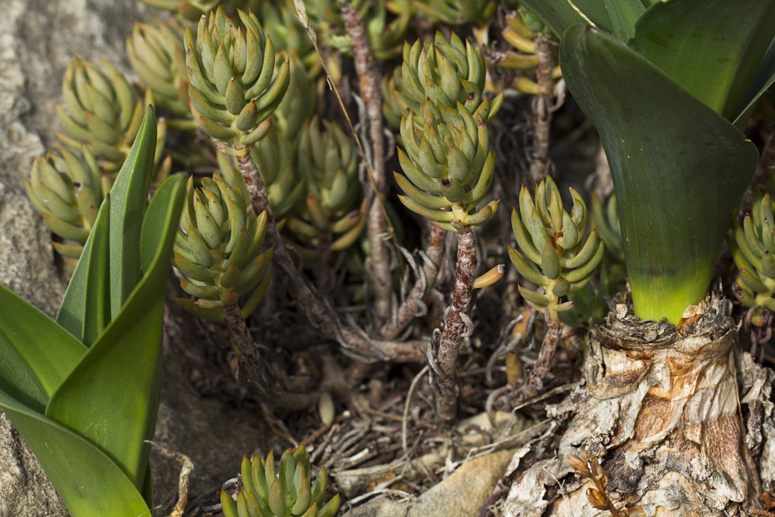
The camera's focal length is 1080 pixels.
[request] how wide the upright succulent stem seen at (311, 295) is, in cm? Answer in a sentence.
[reply] It measures about 0.7 cm.
[request] Real size comparison: the upright succulent stem seen at (311, 295) versus the reddish woody stem seen at (454, 330). Which is bigger? Tell me briefly.
[reply] The upright succulent stem, I'd say.
[request] Figure out the length of the succulent rosette seen at (220, 250). I need it in cm. Tell me briefly.
[reply] Somewhere around 3.8 cm.
[request] Report the point-to-point distance between the reddish woody stem seen at (454, 330) and the upright succulent stem seen at (311, 295). I need it in cm. Answer in a sentence.
[reply] They're about 5.4 cm apart.
[request] How much distance lies between the succulent rosette seen at (220, 250) and the broad green leaf seen at (127, 357), point to point, in cm? Tell me briefly.
[reply] Just about 4.7 cm.
